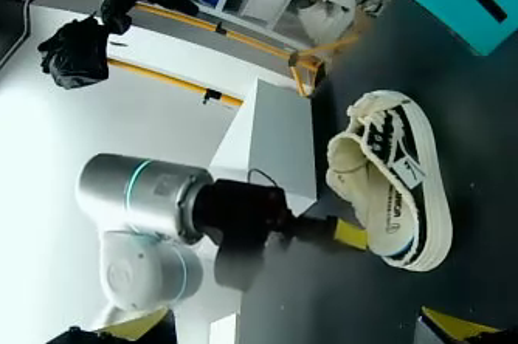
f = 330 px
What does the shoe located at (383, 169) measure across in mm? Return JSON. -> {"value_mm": 119}
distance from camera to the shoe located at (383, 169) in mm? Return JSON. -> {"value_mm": 322}
